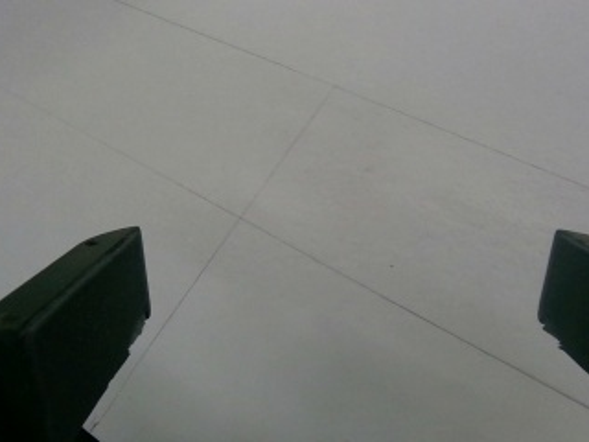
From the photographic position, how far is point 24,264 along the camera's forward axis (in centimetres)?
19.7

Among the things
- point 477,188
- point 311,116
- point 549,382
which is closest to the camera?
point 549,382

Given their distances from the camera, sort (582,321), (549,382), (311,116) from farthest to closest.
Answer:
1. (311,116)
2. (549,382)
3. (582,321)

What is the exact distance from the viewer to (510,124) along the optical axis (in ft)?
0.66

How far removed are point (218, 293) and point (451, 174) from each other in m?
0.12

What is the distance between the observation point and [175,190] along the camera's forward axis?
8.11 inches

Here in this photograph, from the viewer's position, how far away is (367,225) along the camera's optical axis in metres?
0.19

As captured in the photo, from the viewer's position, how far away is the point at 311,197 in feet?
0.64

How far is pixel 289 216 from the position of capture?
0.19m

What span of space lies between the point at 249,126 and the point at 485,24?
15.1 centimetres

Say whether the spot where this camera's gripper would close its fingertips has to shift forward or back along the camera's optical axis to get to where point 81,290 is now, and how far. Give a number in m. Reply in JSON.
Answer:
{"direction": "back", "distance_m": 0.043}

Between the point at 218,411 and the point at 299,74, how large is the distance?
17.7cm

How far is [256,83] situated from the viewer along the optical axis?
22.9 cm

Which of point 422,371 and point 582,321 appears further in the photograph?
point 422,371

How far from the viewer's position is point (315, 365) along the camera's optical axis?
16.5 centimetres

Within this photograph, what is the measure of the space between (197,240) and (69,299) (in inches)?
5.02

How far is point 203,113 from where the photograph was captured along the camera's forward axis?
22.5 cm

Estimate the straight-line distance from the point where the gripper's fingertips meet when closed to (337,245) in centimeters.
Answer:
7.3

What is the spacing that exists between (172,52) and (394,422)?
0.767 feet

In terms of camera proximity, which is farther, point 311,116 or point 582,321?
point 311,116

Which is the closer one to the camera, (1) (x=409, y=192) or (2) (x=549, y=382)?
(2) (x=549, y=382)

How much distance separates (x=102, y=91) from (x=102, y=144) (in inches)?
1.55

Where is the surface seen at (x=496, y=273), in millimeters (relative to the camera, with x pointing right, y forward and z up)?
(88, 172, -23)

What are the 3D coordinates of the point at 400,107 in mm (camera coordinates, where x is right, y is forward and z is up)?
(57, 212, 61)

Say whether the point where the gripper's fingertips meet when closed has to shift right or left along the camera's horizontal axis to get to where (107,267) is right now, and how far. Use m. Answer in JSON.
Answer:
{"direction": "left", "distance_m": 0.048}

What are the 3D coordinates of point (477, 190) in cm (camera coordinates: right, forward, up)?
(8.7, 18.8, 1.5)

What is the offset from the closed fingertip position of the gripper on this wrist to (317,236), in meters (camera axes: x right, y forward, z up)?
(-0.001, 0.075, -0.001)
